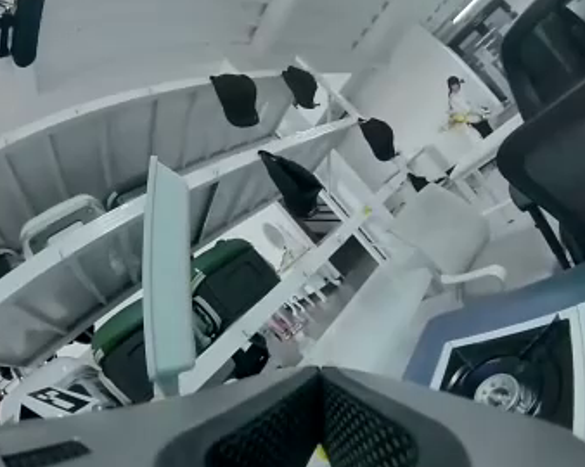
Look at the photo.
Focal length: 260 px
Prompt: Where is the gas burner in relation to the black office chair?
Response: The gas burner is on the blue-grey surface below the black office chair in the picture.

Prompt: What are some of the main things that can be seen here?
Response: Black caps, a gas burner, white chairs, an office chair, a person

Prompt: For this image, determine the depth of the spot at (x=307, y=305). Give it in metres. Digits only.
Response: 4.0

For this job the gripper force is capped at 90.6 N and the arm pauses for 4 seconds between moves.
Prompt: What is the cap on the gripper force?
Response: 90.6 N

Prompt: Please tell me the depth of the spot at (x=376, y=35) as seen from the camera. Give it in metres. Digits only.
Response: 3.3

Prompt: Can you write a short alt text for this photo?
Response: A tilted gripper-camera view of a white room with black caps hanging in a row, chairs, a gas burner and a person in the background.

